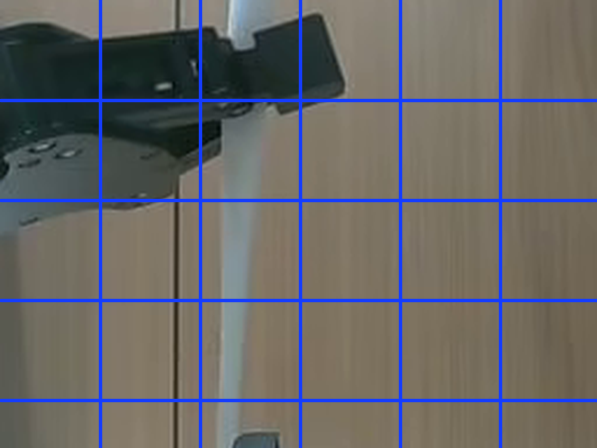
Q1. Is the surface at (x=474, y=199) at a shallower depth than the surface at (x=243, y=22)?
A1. nope

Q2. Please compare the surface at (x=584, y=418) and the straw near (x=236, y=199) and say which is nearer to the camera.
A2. the straw near (x=236, y=199)

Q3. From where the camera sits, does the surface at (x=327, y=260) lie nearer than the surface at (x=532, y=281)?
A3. nope

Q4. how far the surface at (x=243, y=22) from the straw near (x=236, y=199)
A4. 4.5 cm

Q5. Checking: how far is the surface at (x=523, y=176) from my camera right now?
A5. 41.5 cm

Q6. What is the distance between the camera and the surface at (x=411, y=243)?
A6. 46.9 cm

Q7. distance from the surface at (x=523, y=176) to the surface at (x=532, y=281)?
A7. 4.9 cm

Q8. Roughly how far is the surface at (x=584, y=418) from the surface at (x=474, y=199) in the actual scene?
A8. 11.7 cm

